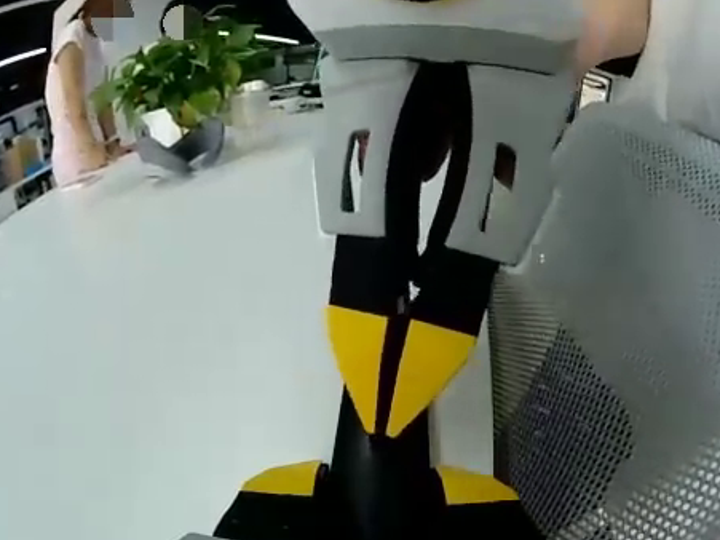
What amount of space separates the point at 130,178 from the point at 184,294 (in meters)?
0.544

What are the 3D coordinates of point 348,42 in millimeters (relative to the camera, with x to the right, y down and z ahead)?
(-4, -67, 82)

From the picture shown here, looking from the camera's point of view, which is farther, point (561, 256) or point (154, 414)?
point (561, 256)

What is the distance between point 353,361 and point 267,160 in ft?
1.711

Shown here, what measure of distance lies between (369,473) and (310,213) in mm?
280

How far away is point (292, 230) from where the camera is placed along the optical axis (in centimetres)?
30.7

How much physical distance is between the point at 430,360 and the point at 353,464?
47mm

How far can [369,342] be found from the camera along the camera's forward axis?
0.104 m

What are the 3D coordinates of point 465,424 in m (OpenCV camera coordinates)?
(0.048, 0.070, 0.138)

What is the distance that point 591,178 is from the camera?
7.38 inches

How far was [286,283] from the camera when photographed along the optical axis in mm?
235

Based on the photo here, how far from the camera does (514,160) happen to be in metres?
0.085

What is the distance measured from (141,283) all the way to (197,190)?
0.235 meters

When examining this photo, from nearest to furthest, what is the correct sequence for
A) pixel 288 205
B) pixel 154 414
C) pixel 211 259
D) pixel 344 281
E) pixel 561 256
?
pixel 344 281, pixel 154 414, pixel 561 256, pixel 211 259, pixel 288 205

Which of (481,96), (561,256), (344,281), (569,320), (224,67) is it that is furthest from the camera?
(224,67)

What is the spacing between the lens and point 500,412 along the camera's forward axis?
0.605 ft

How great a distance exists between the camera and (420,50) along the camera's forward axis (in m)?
0.081

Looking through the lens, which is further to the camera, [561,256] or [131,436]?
[561,256]

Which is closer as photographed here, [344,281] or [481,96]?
[481,96]

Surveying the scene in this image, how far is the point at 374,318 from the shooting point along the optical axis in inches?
4.03

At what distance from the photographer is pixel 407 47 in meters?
0.081

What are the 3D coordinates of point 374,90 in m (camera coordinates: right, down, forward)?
(0.004, -0.056, 0.094)

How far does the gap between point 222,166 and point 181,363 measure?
0.456 m
